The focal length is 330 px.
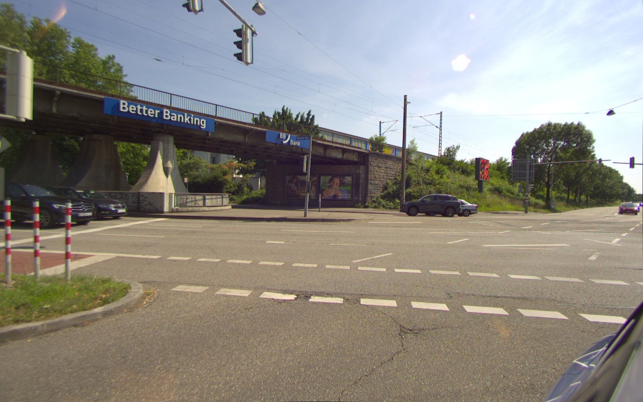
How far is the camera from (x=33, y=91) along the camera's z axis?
452 centimetres

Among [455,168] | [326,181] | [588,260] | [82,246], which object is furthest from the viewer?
[455,168]

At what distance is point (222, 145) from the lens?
28.9m

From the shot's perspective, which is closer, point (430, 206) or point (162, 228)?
point (162, 228)

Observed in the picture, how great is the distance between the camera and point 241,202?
39.5m

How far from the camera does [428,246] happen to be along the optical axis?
9.51m

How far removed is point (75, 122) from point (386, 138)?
3036 centimetres

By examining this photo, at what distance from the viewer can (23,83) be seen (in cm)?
442

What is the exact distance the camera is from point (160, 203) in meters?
17.6

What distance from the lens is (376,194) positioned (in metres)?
38.5

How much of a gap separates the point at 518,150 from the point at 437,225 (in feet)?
149

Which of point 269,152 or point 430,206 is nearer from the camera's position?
point 430,206

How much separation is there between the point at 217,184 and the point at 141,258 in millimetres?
35152

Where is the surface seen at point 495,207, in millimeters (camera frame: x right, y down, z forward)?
(20432, 1131, 38015)

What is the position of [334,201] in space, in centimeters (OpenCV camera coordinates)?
(191, 52, 3728)

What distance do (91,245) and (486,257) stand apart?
989cm

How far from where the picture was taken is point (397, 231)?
12976mm

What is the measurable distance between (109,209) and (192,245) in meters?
8.82

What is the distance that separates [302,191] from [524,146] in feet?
121

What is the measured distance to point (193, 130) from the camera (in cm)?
2350

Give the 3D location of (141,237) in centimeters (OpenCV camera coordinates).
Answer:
(-542, 119, 1023)

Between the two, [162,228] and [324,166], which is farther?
[324,166]

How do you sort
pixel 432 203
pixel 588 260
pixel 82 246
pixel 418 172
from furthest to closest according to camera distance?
pixel 418 172
pixel 432 203
pixel 82 246
pixel 588 260
